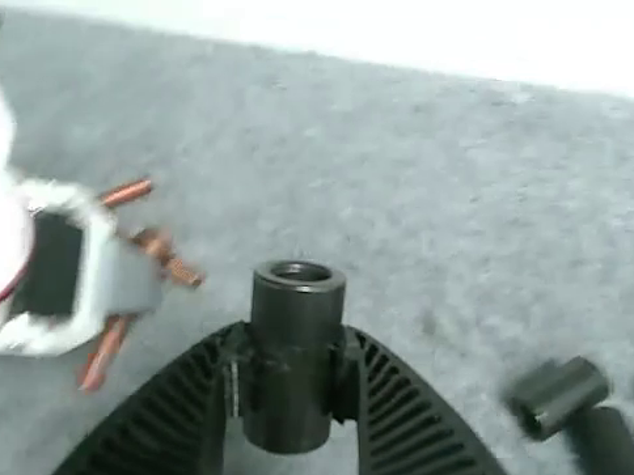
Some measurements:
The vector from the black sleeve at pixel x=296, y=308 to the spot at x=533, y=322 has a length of 17.1 cm.
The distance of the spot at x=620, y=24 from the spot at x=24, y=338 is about 38.7 cm.
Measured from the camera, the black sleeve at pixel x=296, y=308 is 11.2 cm away.
